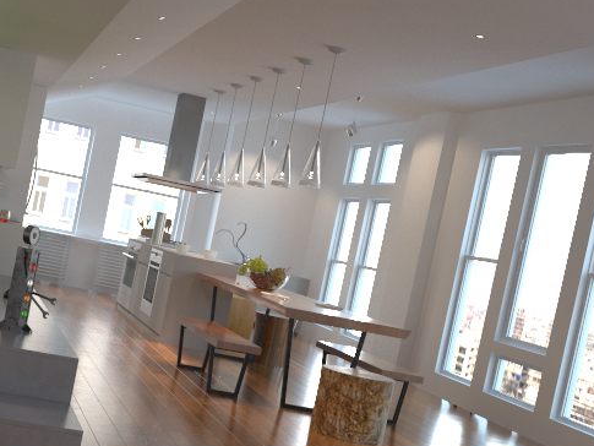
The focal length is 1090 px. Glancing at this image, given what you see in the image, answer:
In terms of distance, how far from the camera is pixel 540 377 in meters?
8.79

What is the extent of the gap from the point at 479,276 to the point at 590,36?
4.23 m

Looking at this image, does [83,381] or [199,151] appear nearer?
[83,381]

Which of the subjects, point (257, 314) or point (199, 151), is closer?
point (257, 314)

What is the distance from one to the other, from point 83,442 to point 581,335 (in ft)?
15.2

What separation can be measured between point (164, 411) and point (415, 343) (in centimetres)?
499

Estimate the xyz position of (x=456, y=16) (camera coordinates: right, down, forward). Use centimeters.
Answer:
(87, -114, 626)

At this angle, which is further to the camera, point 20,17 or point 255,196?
point 255,196

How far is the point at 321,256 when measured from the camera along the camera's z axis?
14.1m

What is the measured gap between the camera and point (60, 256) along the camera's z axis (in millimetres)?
14267

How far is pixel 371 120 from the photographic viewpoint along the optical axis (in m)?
12.8

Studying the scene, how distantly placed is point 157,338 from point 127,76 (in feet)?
10.2

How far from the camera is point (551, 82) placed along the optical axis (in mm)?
8609

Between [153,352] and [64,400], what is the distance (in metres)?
3.98

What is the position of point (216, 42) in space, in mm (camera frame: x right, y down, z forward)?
(-629, -1391, 8457)

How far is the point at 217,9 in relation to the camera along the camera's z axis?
23.2 feet

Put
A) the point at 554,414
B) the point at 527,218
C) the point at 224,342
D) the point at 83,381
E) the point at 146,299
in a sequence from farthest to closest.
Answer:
the point at 146,299 → the point at 527,218 → the point at 554,414 → the point at 224,342 → the point at 83,381

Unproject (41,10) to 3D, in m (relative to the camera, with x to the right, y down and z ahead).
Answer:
(-1.65, -1.37, 6.95)

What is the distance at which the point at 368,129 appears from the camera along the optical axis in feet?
44.1

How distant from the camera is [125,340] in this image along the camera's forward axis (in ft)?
31.1

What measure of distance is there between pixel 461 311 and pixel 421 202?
1.36 m

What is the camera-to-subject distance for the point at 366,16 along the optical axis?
6649 mm

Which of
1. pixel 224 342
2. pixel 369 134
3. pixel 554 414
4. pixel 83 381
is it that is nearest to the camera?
pixel 83 381
